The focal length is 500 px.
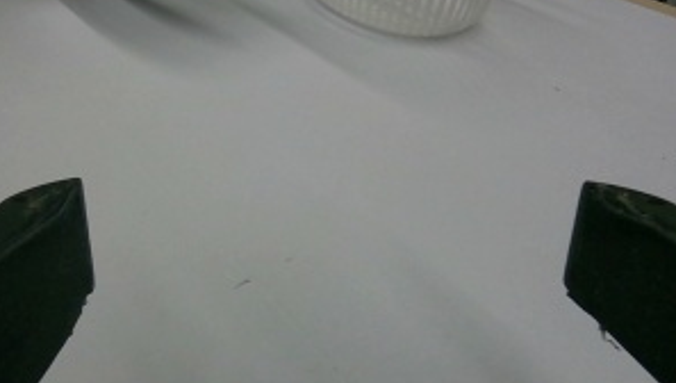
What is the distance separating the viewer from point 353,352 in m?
0.159

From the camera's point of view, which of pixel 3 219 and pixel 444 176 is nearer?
pixel 3 219

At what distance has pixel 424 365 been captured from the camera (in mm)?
160

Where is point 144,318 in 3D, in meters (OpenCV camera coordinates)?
(-0.062, 0.041, 0.155)

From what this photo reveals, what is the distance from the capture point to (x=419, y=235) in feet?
0.647

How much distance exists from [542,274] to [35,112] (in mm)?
226

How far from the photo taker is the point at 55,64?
0.243m

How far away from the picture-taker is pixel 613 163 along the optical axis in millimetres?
247

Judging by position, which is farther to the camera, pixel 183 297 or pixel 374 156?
pixel 374 156

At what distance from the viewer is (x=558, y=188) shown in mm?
229

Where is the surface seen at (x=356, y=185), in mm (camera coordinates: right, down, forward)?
(7, -3, 212)

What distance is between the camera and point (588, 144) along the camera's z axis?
0.255m

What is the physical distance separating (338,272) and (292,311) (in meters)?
0.023

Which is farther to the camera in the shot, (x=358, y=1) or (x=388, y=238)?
(x=358, y=1)

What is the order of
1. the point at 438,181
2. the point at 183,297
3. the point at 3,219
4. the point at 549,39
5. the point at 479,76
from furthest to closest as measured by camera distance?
the point at 549,39 → the point at 479,76 → the point at 438,181 → the point at 183,297 → the point at 3,219

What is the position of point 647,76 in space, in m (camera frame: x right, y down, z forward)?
(0.183, -0.069, 0.311)

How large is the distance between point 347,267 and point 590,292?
0.102 meters

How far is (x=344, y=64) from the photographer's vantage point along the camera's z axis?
27.9cm

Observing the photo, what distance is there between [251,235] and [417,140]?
3.83 inches

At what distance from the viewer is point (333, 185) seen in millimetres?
210

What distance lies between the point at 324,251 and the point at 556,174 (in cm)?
11.9

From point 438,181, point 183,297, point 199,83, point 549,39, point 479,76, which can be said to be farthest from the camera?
point 549,39

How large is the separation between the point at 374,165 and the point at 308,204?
0.040 meters
